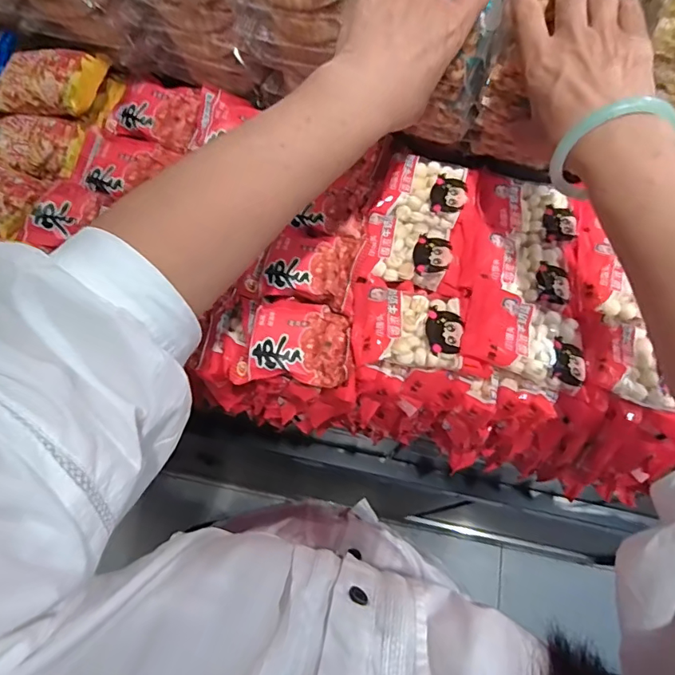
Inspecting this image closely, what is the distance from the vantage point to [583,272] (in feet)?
1.435

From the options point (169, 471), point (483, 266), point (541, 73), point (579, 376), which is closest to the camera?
point (541, 73)

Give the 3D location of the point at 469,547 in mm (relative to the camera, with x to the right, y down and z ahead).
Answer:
(374, 595, 1388)

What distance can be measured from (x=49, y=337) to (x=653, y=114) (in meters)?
0.350

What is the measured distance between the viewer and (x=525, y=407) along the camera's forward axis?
387mm

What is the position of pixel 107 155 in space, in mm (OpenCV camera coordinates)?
(-208, -164, 444)

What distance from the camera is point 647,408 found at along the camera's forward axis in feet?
1.283

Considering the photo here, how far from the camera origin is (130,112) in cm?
46.3

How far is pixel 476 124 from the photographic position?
0.440 metres

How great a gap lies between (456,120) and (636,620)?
0.377m

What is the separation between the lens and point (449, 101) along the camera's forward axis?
41.1 cm

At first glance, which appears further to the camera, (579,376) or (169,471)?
(169,471)

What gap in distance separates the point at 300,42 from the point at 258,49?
0.138 feet

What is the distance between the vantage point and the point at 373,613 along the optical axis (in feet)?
0.833

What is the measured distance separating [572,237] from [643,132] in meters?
0.171

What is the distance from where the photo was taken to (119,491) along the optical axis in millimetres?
218

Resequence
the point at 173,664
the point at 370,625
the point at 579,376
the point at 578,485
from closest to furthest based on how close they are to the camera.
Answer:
the point at 173,664 → the point at 370,625 → the point at 579,376 → the point at 578,485

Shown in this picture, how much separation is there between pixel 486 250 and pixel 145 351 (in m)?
0.311

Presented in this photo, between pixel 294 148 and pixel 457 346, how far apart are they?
199mm

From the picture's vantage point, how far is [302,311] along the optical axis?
40.7 centimetres

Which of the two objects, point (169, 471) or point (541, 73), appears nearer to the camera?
point (541, 73)

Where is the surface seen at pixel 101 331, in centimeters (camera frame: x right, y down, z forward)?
(-10.5, -0.3, 21.8)

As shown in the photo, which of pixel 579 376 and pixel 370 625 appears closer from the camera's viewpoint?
pixel 370 625
